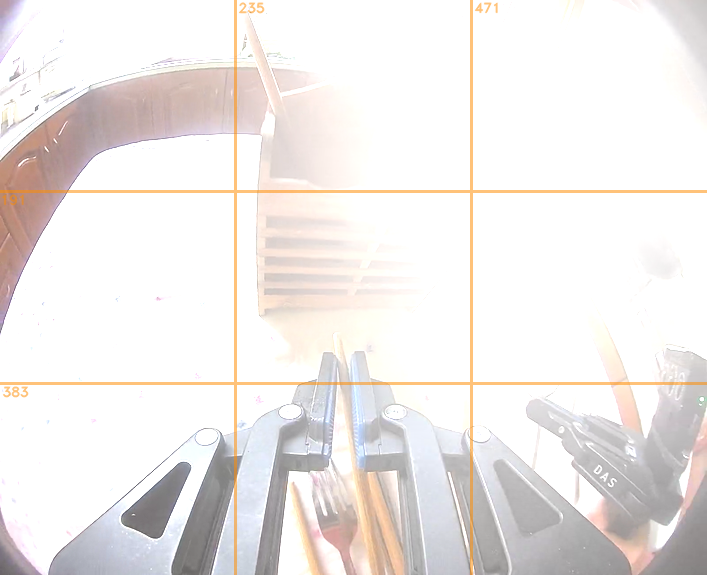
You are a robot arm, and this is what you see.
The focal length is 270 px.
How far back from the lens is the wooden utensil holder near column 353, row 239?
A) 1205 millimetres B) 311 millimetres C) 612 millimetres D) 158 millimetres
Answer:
D
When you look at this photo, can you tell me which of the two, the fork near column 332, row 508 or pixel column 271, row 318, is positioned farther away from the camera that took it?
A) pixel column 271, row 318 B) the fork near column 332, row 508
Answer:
A
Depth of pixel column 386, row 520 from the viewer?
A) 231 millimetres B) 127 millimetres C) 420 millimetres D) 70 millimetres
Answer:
B
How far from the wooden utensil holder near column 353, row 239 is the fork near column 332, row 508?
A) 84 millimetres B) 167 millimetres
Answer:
B
